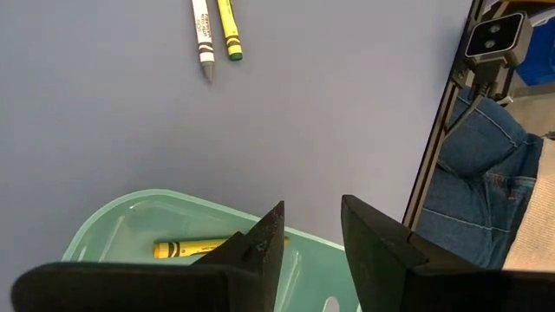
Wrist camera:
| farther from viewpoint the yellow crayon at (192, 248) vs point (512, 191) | Point (512, 191). |
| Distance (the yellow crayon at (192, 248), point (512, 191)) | 46.7 cm. |
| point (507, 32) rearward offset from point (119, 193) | 10.5 cm. |
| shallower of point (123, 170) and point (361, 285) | Point (361, 285). |
